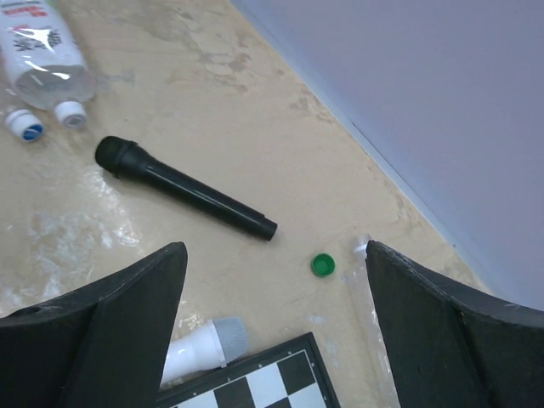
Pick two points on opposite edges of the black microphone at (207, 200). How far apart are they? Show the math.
True size ≈ 23.3 cm
Edge pixels: (98, 146), (274, 234)
Size in pixels = sqrt((274 - 98)^2 + (234 - 146)^2) = 197 px
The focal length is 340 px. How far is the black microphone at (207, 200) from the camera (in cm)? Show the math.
Distance = focal length * true size / size in pixels = 340 * 23.3 / 197 = 40.2 cm
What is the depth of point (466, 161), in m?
0.460
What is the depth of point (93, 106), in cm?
44.5
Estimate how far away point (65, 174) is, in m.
0.400
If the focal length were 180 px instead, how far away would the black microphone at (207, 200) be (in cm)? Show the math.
Distance = focal length * true size / size in pixels = 180 * 23.3 / 197 = 21.3 cm
